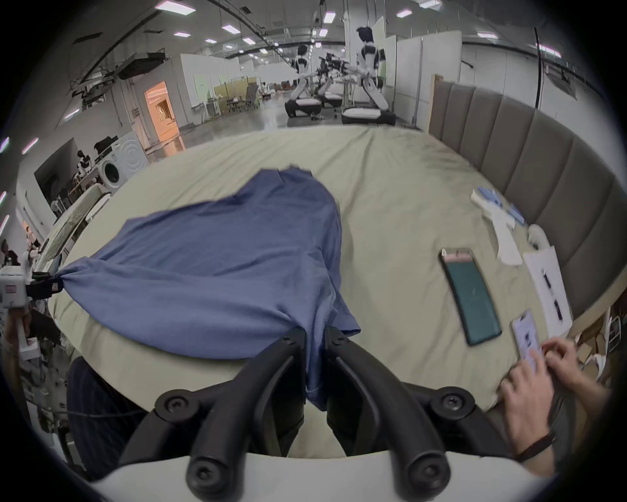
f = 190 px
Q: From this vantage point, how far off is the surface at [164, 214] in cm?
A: 37.5 centimeters
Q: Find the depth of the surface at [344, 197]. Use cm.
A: 37.5 centimeters
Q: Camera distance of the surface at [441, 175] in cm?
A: 44.4 centimeters
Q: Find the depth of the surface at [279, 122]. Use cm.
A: 312.4 centimeters
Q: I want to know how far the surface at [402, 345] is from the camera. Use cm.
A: 18.6 centimeters
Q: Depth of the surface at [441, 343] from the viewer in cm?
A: 17.9 centimeters
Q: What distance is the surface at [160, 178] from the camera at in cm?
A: 61.0 centimeters
